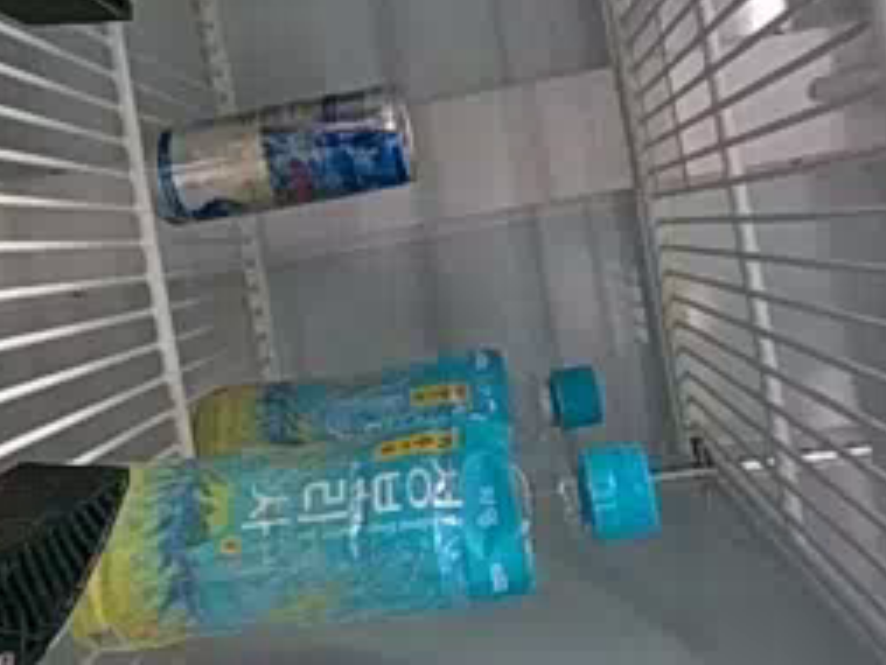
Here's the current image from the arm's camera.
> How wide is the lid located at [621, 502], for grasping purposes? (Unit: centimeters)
Around 2.3 centimeters
